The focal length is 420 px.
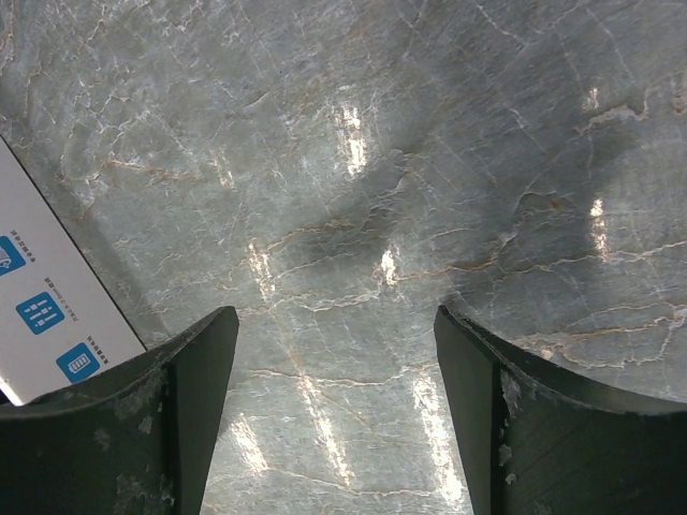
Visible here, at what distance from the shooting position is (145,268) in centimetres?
20.2

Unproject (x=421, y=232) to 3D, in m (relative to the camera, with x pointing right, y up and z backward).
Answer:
(0.027, 0.009, -0.143)

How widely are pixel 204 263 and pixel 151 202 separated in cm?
3.5

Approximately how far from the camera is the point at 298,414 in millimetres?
207

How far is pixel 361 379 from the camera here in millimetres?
182

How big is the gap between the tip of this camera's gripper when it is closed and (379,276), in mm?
23

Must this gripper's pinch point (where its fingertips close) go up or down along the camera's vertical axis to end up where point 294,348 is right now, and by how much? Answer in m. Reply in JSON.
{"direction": "down", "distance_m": 0.020}

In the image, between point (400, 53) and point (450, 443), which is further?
point (450, 443)

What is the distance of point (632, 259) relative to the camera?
0.122 meters

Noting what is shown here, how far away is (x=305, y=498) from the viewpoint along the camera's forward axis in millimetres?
237

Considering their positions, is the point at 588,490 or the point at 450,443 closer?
the point at 588,490

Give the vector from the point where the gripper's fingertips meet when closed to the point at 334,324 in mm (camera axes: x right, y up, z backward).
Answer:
(-1, -7, -25)

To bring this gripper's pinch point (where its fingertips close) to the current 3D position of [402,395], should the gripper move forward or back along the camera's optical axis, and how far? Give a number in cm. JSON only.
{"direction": "forward", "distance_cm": 2.8}

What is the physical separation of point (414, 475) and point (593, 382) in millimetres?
138

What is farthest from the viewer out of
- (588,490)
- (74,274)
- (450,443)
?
(74,274)

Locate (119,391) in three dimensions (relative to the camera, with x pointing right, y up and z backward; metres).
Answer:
(-0.041, -0.025, -0.078)

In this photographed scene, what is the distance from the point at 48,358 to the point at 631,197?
0.764 feet

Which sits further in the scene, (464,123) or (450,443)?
(450,443)

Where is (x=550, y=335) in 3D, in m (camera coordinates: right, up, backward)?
(0.071, -0.026, -0.142)

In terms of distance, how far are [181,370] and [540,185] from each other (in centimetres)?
11.0

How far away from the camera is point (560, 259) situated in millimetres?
130

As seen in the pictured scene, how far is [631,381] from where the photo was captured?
5.44 inches

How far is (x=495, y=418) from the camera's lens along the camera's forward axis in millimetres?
93

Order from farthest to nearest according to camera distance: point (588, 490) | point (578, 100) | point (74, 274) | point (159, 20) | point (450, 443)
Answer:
point (74, 274)
point (450, 443)
point (159, 20)
point (578, 100)
point (588, 490)

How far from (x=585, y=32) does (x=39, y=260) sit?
0.230 meters

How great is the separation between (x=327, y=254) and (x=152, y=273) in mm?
95

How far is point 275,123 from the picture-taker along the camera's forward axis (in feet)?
0.476
